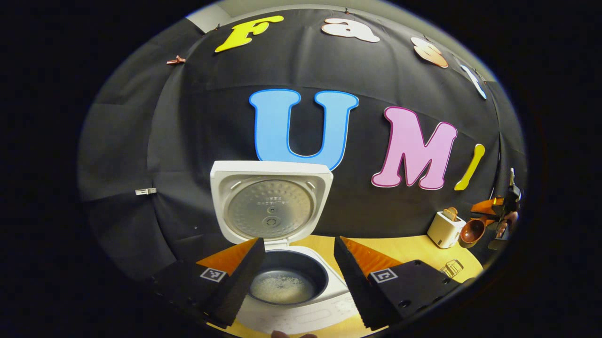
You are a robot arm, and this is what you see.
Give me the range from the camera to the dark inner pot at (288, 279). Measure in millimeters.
326 mm
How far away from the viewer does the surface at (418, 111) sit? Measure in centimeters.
33.6 cm
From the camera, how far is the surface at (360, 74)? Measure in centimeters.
34.6 cm
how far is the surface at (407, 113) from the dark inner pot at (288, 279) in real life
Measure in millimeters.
664 mm
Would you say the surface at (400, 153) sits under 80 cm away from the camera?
Yes
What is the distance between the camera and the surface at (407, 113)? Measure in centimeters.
34.7 cm
